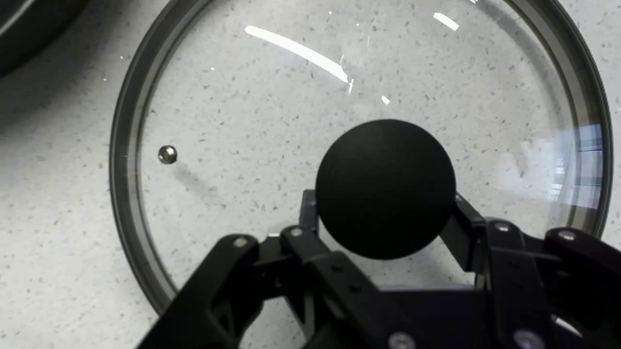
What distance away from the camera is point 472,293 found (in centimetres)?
9.2

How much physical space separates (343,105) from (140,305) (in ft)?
0.564

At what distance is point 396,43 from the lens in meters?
0.212

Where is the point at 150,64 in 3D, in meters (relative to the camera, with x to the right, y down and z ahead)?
(-0.091, -0.059, 0.197)

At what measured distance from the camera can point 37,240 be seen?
0.675 feet

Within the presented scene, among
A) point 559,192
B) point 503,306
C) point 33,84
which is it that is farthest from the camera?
point 559,192

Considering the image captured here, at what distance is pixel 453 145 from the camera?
0.220 m

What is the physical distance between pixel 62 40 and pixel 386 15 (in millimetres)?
184

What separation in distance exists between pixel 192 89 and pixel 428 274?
18.4cm

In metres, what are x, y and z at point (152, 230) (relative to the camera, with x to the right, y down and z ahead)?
(-0.096, 0.036, 0.210)

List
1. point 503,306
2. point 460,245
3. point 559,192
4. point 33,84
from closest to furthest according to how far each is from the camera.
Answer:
1. point 503,306
2. point 460,245
3. point 33,84
4. point 559,192

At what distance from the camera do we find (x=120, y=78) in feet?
0.660

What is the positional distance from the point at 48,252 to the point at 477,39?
285 millimetres

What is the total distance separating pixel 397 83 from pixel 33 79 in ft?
0.680

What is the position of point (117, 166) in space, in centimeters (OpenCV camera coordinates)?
(-11.0, -0.2, 19.8)

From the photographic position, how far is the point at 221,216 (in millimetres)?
213

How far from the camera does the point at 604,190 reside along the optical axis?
0.218 meters

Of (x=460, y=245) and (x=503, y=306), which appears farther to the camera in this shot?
(x=460, y=245)

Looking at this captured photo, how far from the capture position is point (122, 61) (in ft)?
0.658

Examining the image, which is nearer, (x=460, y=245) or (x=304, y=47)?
(x=460, y=245)

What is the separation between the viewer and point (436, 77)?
216mm

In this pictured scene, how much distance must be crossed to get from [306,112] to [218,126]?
0.173ft

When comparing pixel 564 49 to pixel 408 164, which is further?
pixel 564 49
